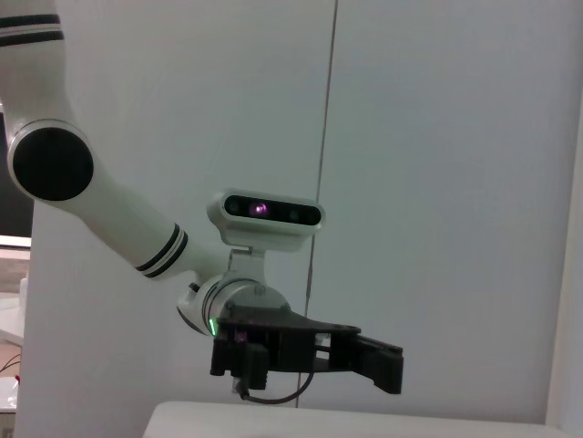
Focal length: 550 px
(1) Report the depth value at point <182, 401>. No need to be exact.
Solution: About 71 cm.
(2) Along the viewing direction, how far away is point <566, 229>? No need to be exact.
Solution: About 78 cm.
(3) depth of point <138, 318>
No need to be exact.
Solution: About 69 cm.
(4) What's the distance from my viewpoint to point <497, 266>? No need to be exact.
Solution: About 76 cm.
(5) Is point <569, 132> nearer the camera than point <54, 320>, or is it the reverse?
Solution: Point <54, 320>.
